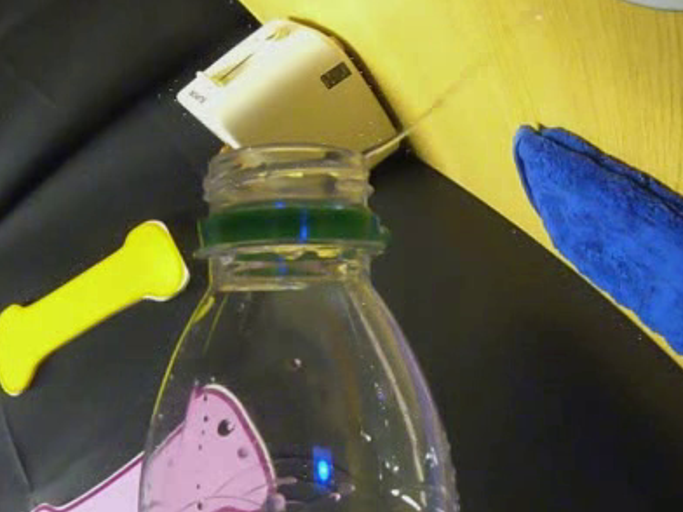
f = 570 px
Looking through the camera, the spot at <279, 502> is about 7.3 cm away.
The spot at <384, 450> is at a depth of 8.0 cm.
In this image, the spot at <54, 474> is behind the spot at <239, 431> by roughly 33.4 cm.
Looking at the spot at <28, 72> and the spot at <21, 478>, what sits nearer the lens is the spot at <21, 478>.
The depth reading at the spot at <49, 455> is 42.5 cm.
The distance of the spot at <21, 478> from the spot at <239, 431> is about 48.4 cm.
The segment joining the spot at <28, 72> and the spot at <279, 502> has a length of 62.4 cm.
